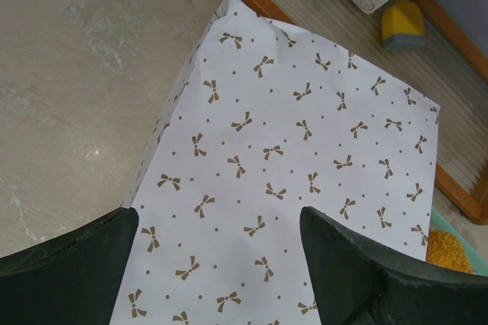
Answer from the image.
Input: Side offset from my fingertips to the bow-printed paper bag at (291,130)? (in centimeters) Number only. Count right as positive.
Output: +5.8
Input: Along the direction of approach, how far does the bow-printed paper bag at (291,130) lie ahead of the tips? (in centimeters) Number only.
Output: 10.5
